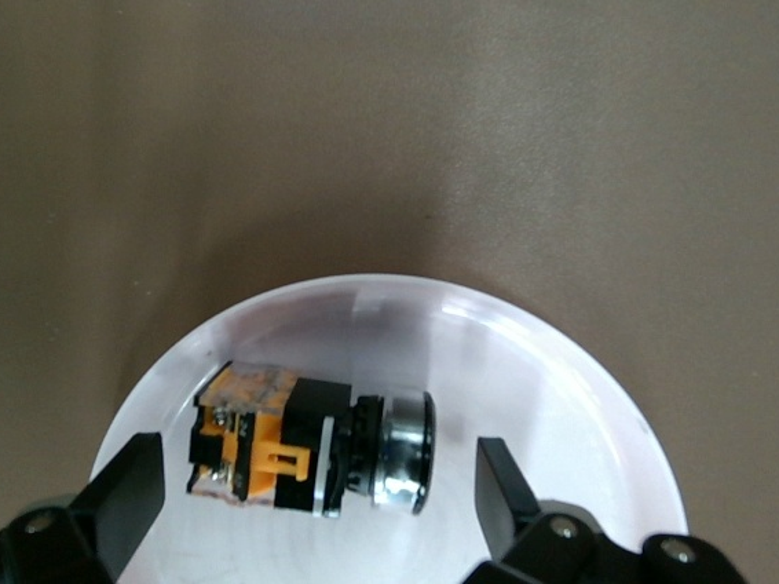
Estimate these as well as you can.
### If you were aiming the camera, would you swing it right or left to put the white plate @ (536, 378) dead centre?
Right

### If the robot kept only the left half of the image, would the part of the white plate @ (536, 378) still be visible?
No

